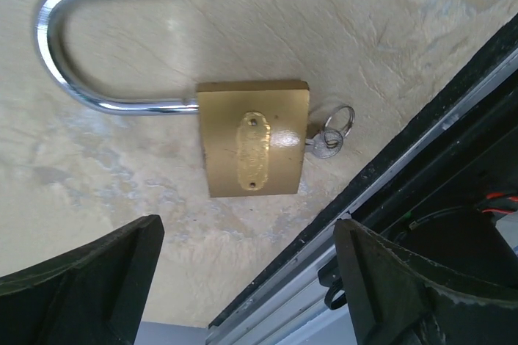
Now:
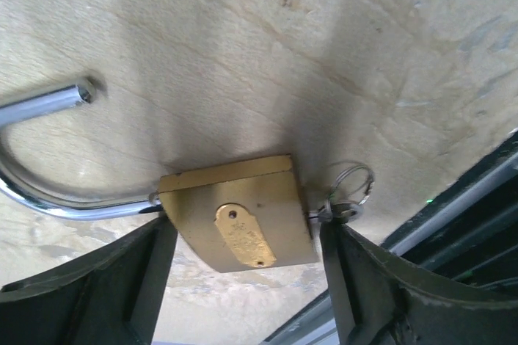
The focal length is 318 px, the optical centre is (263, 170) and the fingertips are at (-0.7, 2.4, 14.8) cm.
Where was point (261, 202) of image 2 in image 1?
[278, 114]
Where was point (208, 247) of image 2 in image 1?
[219, 156]
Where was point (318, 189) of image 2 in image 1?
[314, 122]
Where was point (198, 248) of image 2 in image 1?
[210, 157]
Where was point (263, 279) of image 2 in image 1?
[240, 225]
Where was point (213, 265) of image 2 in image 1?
[212, 184]
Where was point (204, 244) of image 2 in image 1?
[217, 153]
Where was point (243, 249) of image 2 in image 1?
[246, 163]
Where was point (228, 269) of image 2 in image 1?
[222, 192]
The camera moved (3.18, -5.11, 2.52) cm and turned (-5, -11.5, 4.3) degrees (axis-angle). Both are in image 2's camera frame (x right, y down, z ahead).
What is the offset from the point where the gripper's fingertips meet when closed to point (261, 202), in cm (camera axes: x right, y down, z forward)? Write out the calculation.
Same point in image 1: (278, 114)
Lens distortion: small
Without the rotation = (278, 114) rotated by (5, 11.5, -4.3) degrees = (339, 79)
Disparity in y = 79 - 202 = -123 px
Pixels from centre = 79 - 170 = -91 px
Depth = (focal length * move down - pixels from centre * move ahead) / disparity = (318 * (-5.11) - (-91) * 2.52) / (-123) = (-1624.98 - (-229.32)) / (-123) = -1395.66 / (-123) = 11.3 cm
Right of the camera = (x - centre x) * depth / focal length = (261 - 263) * 11.3 / 318 = -0.1 cm
Down from the camera = (y - centre y) * depth / focal length = (202 - 170) * 11.3 / 318 = 1.1 cm
From the fingertips = (right, down, depth) - fingertips = (-0.1, 1.1, 11.3) - (-0.7, 2.4, 14.8) = (0.6, -1.3, -3.5) cm
Is that point where the fingertips would close? no
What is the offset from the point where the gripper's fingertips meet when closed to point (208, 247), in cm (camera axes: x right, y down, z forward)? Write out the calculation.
Same point in image 1: (219, 156)
Lens distortion: small
Without the rotation = (219, 156) rotated by (5, 11.5, -4.3) degrees = (281, 129)
Disparity in y = 129 - 247 = -118 px
Pixels from centre = 129 - 170 = -41 px
Depth = (focal length * move down - pixels from centre * move ahead) / disparity = (318 * (-5.11) - (-41) * 2.52) / (-118) = (-1624.98 - (-103.32)) / (-118) = -1521.66 / (-118) = 12.9 cm
Right of the camera = (x - centre x) * depth / focal length = (208 - 263) * 12.9 / 318 = -2.2 cm
Down from the camera = (y - centre y) * depth / focal length = (247 - 170) * 12.9 / 318 = 3.1 cm
From the fingertips = (right, down, depth) - fingertips = (-2.2, 3.1, 12.9) - (-0.7, 2.4, 14.8) = (-1.5, 0.7, -1.9) cm
Is that point where the fingertips would close? yes
